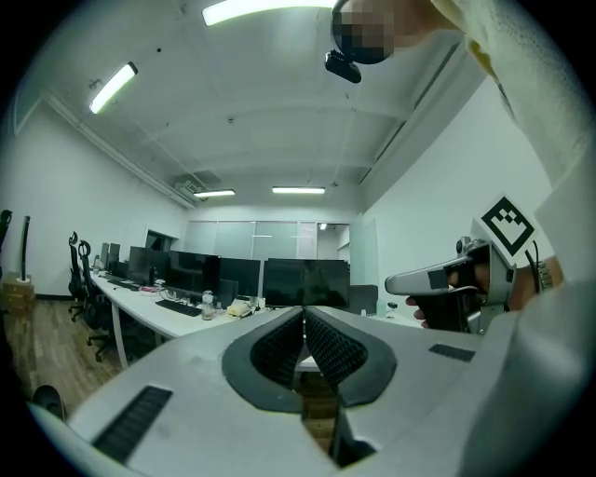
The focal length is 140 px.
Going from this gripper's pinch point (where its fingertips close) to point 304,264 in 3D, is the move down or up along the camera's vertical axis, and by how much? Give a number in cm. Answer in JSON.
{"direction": "down", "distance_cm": 14.9}

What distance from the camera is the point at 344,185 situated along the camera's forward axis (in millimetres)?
3943

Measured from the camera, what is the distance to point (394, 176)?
2.226 m

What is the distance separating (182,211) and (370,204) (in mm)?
5514

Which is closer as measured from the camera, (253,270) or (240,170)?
(253,270)

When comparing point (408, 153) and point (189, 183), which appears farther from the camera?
point (189, 183)

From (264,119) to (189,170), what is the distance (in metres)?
2.166

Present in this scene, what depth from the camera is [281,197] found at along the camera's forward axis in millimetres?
3886

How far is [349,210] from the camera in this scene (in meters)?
3.796

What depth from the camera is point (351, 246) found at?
132.05 inches

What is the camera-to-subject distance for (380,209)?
8.607 feet

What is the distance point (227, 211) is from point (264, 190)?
49.91 inches

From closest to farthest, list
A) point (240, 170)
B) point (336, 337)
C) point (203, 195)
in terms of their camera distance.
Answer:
point (336, 337), point (203, 195), point (240, 170)

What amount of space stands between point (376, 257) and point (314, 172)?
2.664m

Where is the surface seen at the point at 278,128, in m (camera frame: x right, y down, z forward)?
(-0.414, -2.056, 2.242)

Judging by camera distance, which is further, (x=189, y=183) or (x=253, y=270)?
(x=189, y=183)

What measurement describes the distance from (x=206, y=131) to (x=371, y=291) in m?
3.677

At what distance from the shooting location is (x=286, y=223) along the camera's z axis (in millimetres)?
3751

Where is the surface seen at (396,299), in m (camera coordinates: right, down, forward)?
(1.553, 1.020, 1.924)

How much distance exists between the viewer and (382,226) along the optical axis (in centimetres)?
253.3

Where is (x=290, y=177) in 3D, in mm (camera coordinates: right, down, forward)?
(-321, -1777, 3984)

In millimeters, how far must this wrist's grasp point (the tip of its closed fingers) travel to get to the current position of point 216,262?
1144

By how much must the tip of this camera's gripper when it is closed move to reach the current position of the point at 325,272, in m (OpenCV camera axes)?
(0.175, 0.210, 0.906)

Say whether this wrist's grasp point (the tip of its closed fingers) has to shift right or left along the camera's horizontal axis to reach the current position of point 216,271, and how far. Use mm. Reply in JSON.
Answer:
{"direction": "left", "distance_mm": 680}

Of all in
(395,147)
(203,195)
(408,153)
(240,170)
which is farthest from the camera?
(240,170)

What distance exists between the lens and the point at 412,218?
171.6cm

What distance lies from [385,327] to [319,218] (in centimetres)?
376.9
